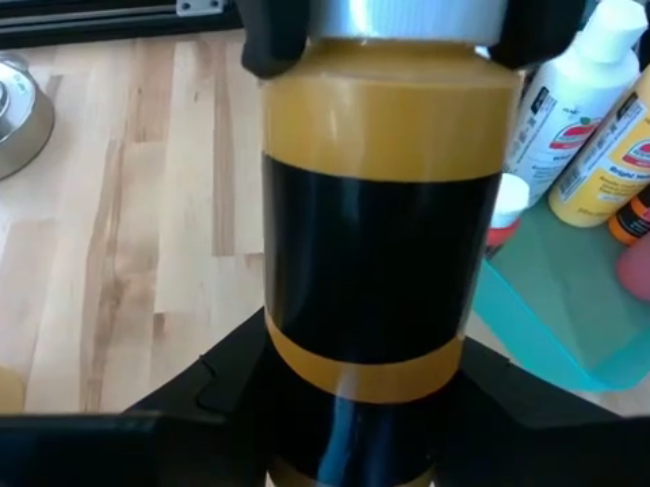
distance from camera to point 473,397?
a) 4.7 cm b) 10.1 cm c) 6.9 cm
c
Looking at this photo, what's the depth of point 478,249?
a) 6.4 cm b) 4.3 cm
a
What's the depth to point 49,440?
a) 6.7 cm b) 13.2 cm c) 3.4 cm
c
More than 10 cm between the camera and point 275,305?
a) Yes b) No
b
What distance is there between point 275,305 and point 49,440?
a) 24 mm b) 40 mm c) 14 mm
b
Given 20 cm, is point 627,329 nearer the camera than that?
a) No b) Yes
a
